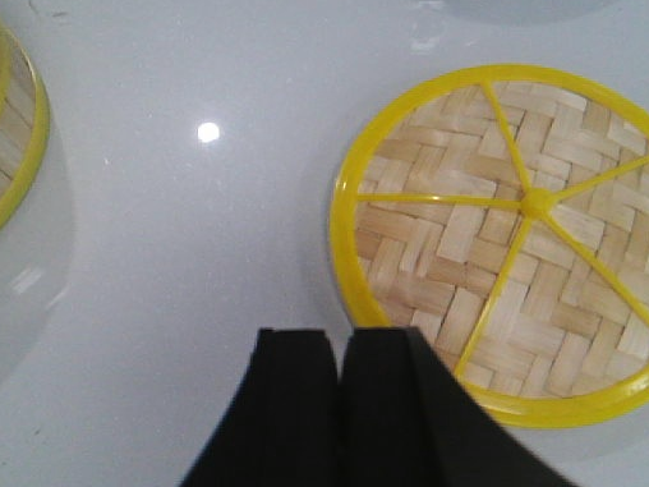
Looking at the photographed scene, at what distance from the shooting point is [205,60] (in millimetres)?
425

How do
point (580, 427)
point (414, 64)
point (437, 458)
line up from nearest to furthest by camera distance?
point (437, 458) < point (580, 427) < point (414, 64)

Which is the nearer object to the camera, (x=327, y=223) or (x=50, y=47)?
(x=327, y=223)

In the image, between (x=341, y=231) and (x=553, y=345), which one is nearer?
(x=553, y=345)

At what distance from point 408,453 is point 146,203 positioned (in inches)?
12.90

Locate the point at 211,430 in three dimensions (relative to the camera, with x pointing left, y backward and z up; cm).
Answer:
(6.0, -34.3, -9.9)

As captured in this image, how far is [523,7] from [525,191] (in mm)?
166

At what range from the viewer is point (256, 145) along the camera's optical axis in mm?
402

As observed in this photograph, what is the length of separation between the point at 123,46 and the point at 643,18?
36.1cm

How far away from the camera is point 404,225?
353 mm

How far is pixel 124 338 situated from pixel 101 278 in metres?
0.040

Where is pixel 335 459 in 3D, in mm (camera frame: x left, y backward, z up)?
(-1, -86, -29)

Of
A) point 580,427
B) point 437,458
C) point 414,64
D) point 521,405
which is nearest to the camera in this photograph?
point 437,458

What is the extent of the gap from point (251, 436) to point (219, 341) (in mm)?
276

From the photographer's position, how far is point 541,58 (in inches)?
16.57

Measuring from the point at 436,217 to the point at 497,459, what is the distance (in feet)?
0.900

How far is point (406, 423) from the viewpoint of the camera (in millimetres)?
95

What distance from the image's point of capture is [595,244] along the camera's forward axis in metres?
0.339

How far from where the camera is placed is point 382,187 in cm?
36.4

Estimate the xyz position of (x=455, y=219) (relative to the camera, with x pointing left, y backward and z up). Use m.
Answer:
(-0.073, -0.348, 0.014)

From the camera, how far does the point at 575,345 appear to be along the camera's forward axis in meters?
0.329

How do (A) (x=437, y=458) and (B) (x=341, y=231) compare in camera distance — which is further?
(B) (x=341, y=231)

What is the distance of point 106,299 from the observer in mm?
369
